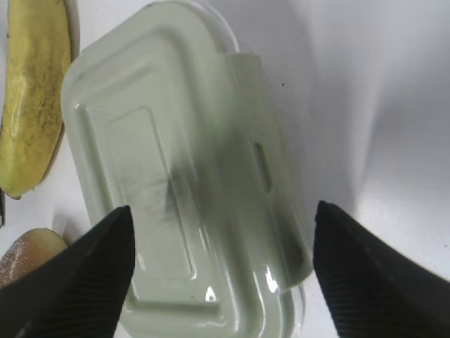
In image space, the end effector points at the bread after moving down.
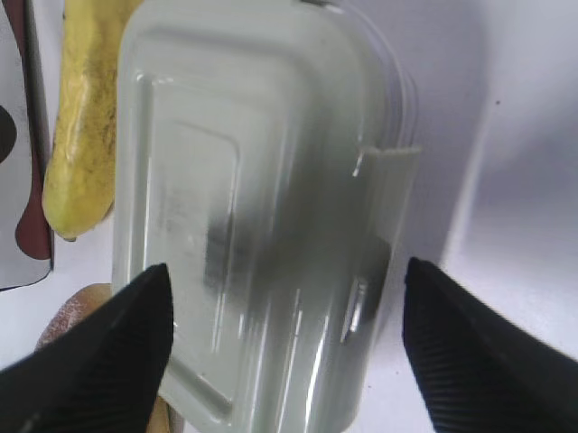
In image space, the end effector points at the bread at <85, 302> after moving down.
